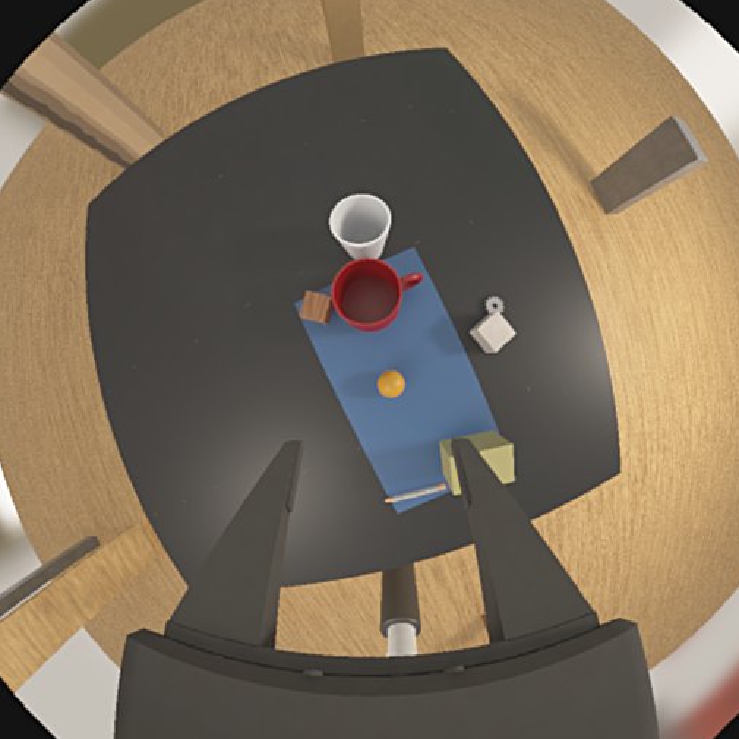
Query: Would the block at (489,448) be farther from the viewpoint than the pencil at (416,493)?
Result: No.
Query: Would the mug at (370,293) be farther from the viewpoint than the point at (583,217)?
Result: No.
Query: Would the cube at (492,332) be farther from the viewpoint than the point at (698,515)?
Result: No.
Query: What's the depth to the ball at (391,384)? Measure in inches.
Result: The ball at (391,384) sits about 16.7 in away.
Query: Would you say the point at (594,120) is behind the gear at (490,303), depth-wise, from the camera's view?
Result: Yes.
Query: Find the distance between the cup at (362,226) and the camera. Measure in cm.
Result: Approximately 43.2 cm.
